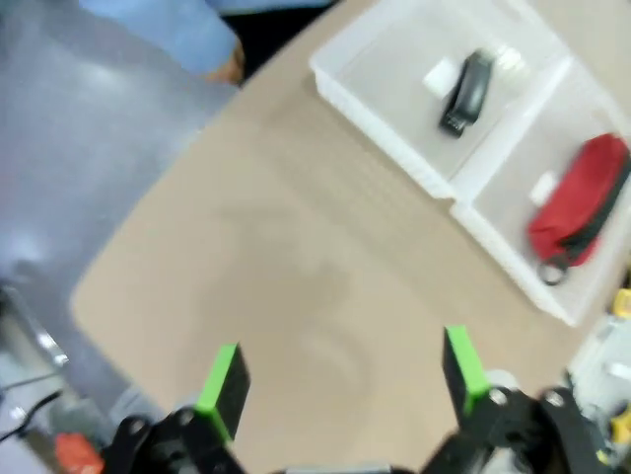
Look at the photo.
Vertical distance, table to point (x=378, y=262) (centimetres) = 0.0
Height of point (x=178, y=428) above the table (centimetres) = 31.4
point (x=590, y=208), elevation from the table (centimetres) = 9.1
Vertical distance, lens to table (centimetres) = 40.5
